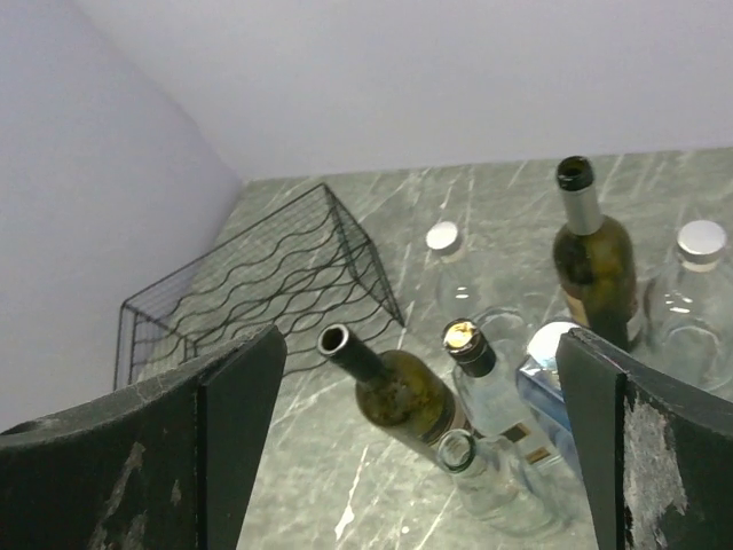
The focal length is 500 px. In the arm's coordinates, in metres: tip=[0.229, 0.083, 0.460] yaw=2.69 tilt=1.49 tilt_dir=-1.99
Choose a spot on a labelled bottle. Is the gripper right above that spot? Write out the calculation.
Labelled bottle: pixel (699, 298)
Going straight down, the gripper lands at: (592, 535)
Offset right in the image ≈ 0.133 m
Offset up in the image ≈ 0.156 m
Image right, in the arm's axes = (cos(yaw), sin(yaw)) = (cos(2.69), sin(2.69)) = (-0.900, 0.436)
Image up, in the arm's axes = (-sin(yaw), cos(yaw)) = (-0.436, -0.900)
Move = offset right · image right + offset up · image up = 0.133 · (-0.900, 0.436) + 0.156 · (-0.436, -0.900) = (-0.188, -0.082) m
Target = tip + move = (0.229, 0.083) + (-0.188, -0.082) = (0.041, 0.001) m
Length of the move = √((-0.188)² + (-0.082)²) = 0.205 m
Lined up (within 0.02 m)? 0.205 ≥ 0.02, so no
